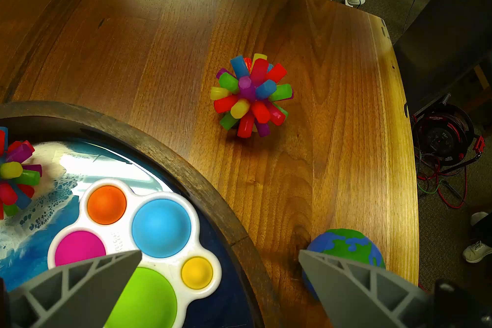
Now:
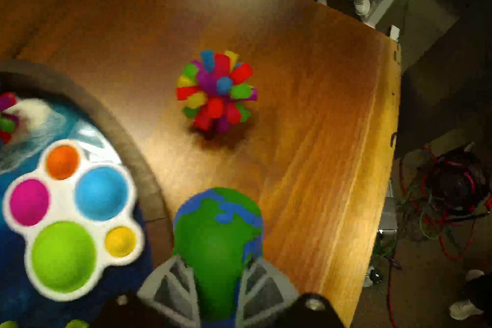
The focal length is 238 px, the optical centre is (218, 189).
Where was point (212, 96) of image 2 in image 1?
[253, 102]
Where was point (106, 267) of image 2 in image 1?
[189, 304]
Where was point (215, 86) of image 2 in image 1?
[255, 91]
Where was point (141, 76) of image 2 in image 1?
[159, 96]
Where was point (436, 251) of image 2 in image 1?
[437, 203]
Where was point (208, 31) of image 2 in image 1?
[212, 38]
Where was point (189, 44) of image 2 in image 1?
[197, 53]
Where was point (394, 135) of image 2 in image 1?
[405, 105]
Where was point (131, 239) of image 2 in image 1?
[207, 267]
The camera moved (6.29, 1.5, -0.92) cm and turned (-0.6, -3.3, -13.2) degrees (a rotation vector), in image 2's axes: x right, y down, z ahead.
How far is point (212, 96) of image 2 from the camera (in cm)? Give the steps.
Match in image 1: (253, 102)
Lens distortion: small
Corrected for the turn = (253, 102) rotated by (0.6, 3.3, 13.2) degrees = (287, 110)
Disparity in x = 287 - 212 = 75 px
Pixels from centre = 287 - 218 = 69 px
Depth = (focal length * move right - pixels from centre * move ahead) / disparity = (238 * 6.29 - 69 * (-0.92)) / 75 = (1497.02 - (-63.48)) / 75 = 1560.5 / 75 = 20.8 cm
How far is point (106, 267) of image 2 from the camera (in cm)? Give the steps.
Match in image 1: (189, 304)
Lens distortion: small
Corrected for the turn = (189, 304) rotated by (0.6, 3.3, 13.2) degrees = (178, 292)
Disparity in x = 178 - 106 = 72 px
Pixels from centre = 178 - 218 = -40 px
Depth = (focal length * move right - pixels from centre * move ahead) / disparity = (238 * 6.29 - (-40) * (-0.92)) / 72 = (1497.02 - 36.8) / 72 = 1460.22 / 72 = 20.3 cm
